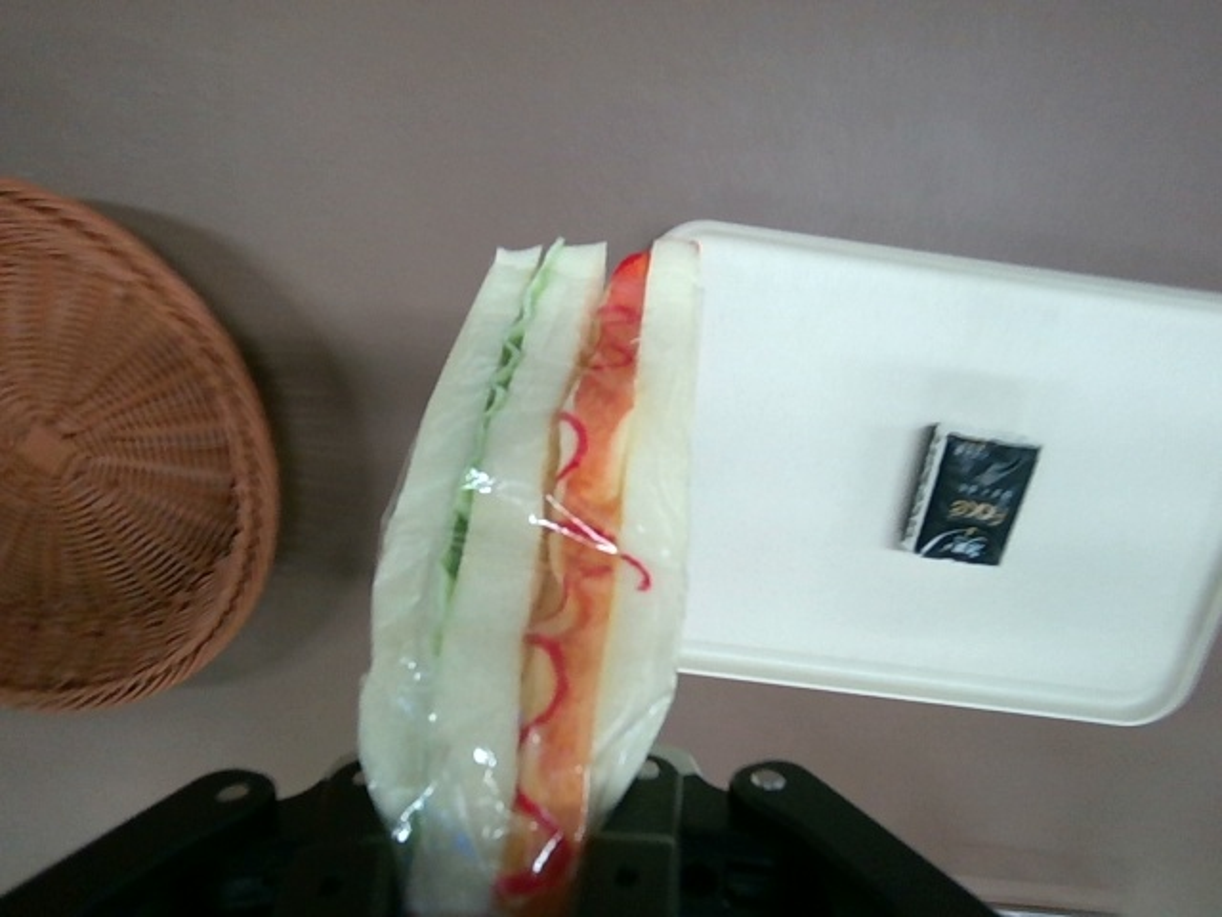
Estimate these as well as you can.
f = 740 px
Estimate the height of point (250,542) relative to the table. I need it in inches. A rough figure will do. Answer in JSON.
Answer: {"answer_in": 2}
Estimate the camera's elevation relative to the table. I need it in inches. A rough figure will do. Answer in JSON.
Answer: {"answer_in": 17}
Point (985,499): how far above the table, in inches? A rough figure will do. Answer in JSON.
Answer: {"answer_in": 1}
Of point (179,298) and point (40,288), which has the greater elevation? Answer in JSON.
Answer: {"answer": "point (179,298)"}
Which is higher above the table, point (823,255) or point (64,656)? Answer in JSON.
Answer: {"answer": "point (64,656)"}
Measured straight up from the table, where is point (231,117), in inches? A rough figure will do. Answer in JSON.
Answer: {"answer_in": 0}
